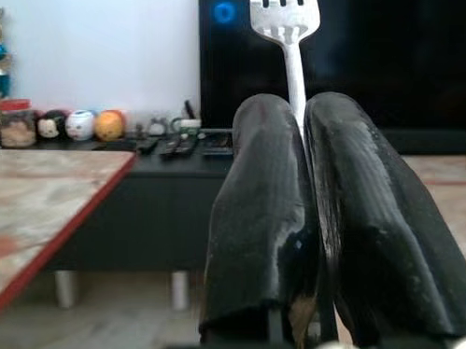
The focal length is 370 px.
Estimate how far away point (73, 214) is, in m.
0.52
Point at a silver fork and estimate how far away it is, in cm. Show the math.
Pixel: (289, 22)
Opposite edges: (254, 30), (319, 21)
Size in the image = √((319 - 254)² + (30 - 21)²) = 66 px
Physical size ≈ 2.2 cm
Depth = focal length × physical size / size in the image = 370 × 2.2 / 66 = 12.3 cm
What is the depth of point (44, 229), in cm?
48.0
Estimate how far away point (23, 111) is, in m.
1.33
